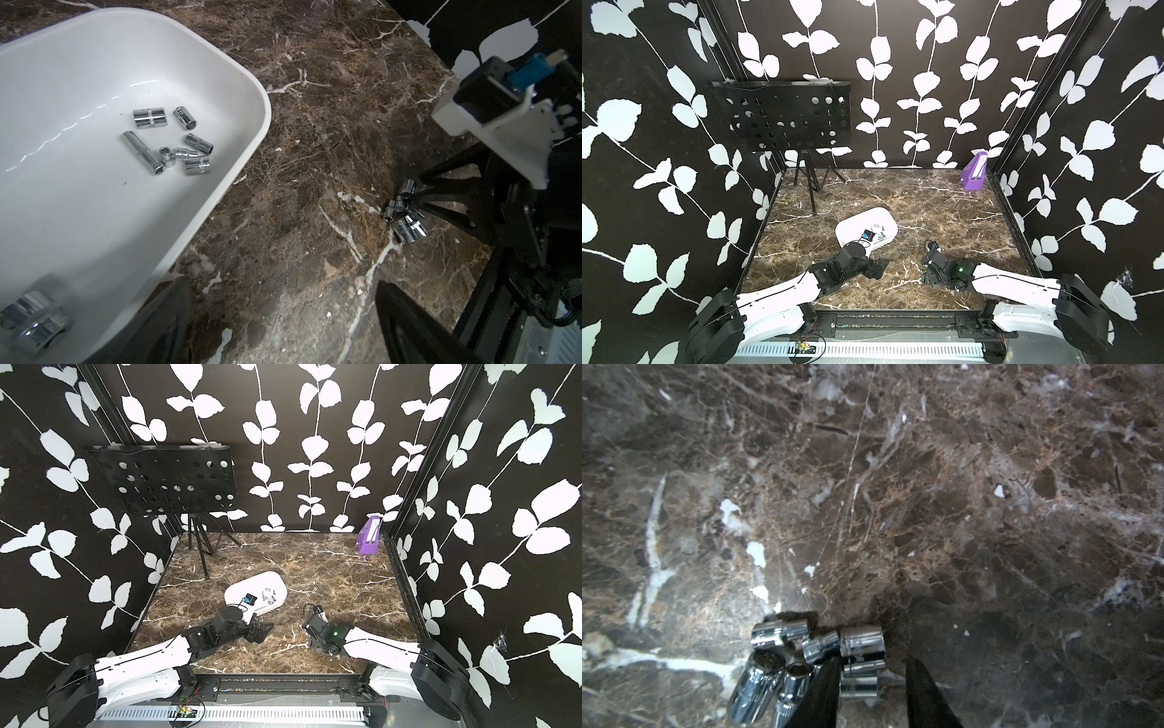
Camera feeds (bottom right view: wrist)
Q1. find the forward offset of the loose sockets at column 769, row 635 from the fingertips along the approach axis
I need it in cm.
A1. 0.8 cm or so.

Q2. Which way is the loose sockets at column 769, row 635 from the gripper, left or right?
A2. left

